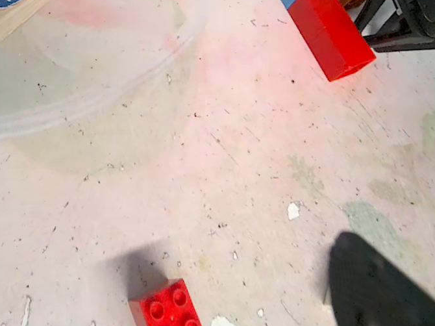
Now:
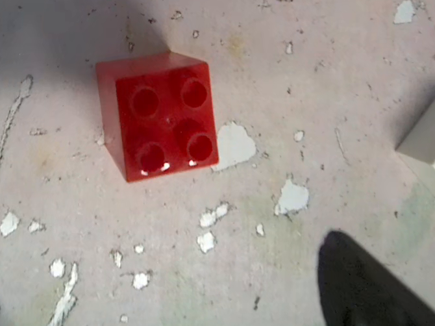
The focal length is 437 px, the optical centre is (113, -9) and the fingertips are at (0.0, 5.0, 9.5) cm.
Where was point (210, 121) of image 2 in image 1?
[194, 311]
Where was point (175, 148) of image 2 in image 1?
out of view
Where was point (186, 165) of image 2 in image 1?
out of view
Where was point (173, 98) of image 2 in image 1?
[170, 304]
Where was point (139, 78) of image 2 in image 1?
[151, 299]
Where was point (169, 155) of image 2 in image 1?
out of view
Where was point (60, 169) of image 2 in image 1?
out of view
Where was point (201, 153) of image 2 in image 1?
out of view
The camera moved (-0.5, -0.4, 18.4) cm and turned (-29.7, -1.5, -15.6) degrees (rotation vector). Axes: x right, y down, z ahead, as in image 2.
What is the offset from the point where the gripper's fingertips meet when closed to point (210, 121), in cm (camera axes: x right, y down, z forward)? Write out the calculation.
Match in image 1: (194, 311)
Lens distortion: small, but non-square pixels can throw off triangulation
Depth by eye ~ 14.1 cm
Right of the camera ~ 3.1 cm
Down from the camera ~ 3.9 cm
From the fingertips = (right, down, depth) - fingertips = (3.1, 3.9, 14.1) - (0.0, 5.0, 9.5) = (3.1, -1.1, 4.6) cm
Would the fingertips close on that exact spot? no
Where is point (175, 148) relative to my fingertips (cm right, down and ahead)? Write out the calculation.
Match in image 1: out of view, so can't triangulate
Depth by eye ~ 13.9 cm
Right of the camera ~ 2.0 cm
Down from the camera ~ 4.6 cm
From the fingertips = (right, down, depth) - fingertips = (2.0, 4.6, 13.9) - (0.0, 5.0, 9.5) = (2.0, -0.4, 4.4) cm
Would the fingertips close on that exact spot? no
